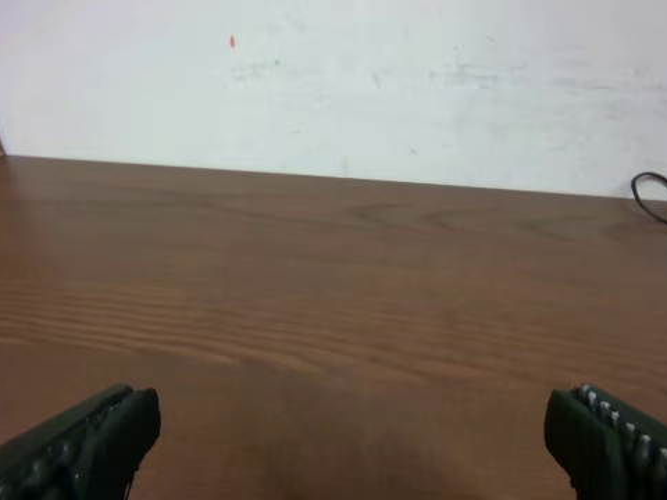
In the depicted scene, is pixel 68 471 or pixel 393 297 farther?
pixel 393 297

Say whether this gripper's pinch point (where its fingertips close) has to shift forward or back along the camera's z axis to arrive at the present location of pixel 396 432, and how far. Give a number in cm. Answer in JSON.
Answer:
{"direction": "forward", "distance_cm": 18.6}

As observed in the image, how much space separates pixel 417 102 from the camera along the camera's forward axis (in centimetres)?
55.9

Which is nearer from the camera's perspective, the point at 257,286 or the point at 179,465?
the point at 179,465

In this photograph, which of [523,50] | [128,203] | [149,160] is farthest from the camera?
[149,160]

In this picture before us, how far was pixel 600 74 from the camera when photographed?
512 millimetres

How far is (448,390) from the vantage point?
0.309 m

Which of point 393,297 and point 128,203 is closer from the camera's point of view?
point 393,297

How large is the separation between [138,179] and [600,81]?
0.593 metres

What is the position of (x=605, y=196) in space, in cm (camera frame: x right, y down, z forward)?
(36.5, -7.2, 58.6)

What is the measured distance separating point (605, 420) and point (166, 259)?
43.0 cm

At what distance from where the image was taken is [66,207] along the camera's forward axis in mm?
541

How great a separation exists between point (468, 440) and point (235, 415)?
14.9cm

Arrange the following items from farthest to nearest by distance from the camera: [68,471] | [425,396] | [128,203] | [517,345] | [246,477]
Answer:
[128,203], [517,345], [425,396], [246,477], [68,471]

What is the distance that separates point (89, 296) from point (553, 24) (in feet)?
1.814

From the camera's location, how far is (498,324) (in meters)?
0.368

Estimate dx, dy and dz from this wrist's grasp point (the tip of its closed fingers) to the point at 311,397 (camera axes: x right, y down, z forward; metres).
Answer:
(-0.018, 0.066, 0.209)

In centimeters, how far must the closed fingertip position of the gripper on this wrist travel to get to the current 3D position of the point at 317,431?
20.4

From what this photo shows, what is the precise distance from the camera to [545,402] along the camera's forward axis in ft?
0.985

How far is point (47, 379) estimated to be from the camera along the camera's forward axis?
31.8 centimetres

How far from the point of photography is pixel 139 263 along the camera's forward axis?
1.449ft

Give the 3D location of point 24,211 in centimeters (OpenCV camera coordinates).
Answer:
(-35.3, -4.4, 53.0)

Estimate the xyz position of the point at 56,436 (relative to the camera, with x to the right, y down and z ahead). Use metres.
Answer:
(-0.043, 0.029, 0.071)

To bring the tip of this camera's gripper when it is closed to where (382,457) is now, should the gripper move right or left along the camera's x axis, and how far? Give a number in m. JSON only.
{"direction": "right", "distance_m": 0.025}

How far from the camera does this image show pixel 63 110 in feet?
2.076

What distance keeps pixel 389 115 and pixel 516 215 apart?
201 millimetres

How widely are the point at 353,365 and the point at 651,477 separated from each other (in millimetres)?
273
